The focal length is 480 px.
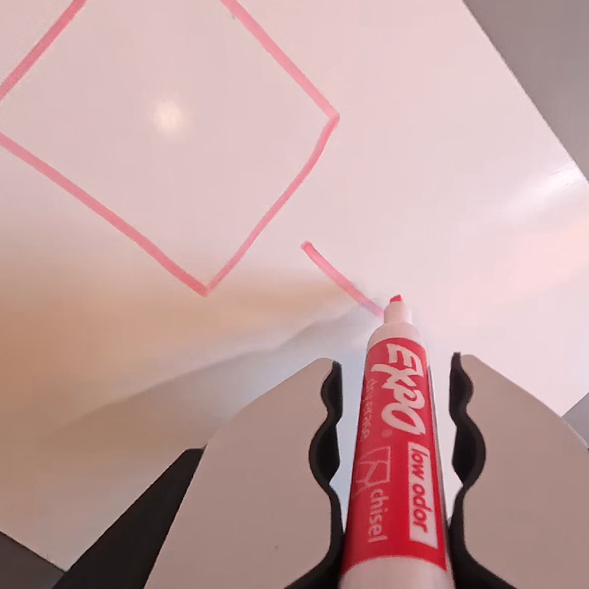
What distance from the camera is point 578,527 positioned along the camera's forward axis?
6.3 cm

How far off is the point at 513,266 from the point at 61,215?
0.473 ft

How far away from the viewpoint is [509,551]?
61mm

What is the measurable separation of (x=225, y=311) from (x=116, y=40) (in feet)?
0.26

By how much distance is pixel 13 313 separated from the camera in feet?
0.57

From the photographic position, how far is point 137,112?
0.17 meters

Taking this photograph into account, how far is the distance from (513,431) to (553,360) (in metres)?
0.09

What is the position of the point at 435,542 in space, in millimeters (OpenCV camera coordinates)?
(21, 37, 64)

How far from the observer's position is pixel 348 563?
0.07 meters

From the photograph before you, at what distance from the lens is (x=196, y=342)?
17.2 cm

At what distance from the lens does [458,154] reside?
15.9 cm

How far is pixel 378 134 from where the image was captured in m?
0.16

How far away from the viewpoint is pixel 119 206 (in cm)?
16.9

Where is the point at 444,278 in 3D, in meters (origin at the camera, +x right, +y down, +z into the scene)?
(0.053, -0.005, 0.163)

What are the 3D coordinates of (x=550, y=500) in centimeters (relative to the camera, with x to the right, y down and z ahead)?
(4.3, 3.4, 6.9)
